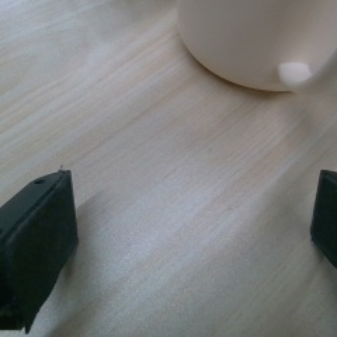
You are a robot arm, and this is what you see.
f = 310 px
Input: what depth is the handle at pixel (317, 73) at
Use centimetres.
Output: Around 8.8 centimetres
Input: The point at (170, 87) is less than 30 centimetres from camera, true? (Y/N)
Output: Y
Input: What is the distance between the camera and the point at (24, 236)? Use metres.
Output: Around 0.063 metres
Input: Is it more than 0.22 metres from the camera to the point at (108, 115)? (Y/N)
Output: N
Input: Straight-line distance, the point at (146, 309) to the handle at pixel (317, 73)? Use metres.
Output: Around 0.086 metres
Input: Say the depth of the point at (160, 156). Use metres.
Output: Around 0.117 metres
